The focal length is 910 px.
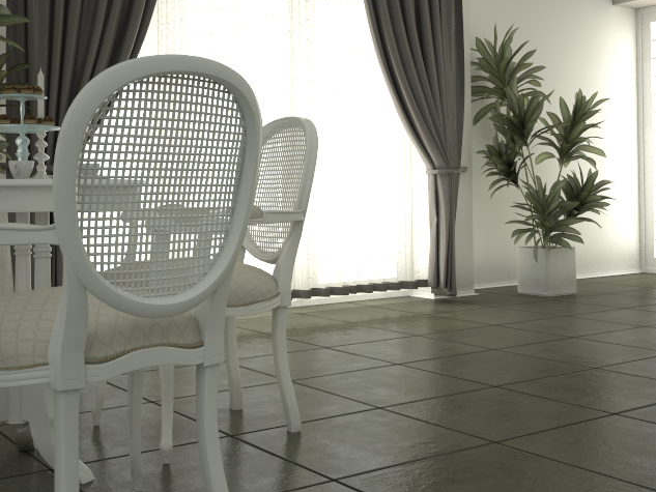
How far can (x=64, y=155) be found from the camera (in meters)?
1.68

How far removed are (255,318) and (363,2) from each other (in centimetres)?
229

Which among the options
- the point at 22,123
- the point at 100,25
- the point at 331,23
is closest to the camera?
the point at 22,123

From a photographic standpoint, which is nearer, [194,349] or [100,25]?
[194,349]

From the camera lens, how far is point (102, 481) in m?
2.59

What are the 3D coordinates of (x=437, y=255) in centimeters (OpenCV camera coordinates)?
(77, 6, 644)

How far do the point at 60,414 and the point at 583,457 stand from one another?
1597mm

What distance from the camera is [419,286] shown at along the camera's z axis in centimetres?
665

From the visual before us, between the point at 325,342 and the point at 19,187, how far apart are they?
8.95 ft

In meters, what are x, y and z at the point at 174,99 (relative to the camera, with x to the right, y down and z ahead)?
(-0.30, -0.29, 1.81)

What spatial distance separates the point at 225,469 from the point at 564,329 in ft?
9.80

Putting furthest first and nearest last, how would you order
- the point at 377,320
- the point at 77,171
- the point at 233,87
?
the point at 377,320
the point at 233,87
the point at 77,171

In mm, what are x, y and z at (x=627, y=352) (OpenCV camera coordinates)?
(1444, 512, 4431)

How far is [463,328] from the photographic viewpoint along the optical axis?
5.27 meters

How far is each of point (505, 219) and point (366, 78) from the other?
2029mm

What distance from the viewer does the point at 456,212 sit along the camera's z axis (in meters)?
6.86

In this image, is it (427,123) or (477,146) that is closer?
(427,123)

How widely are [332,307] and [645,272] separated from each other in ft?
12.2

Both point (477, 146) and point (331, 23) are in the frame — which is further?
point (477, 146)

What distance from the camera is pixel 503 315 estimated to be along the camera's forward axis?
5809 mm

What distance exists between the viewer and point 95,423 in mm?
3191

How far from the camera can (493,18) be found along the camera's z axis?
7.43 m

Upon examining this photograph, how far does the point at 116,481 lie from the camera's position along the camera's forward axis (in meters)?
2.59
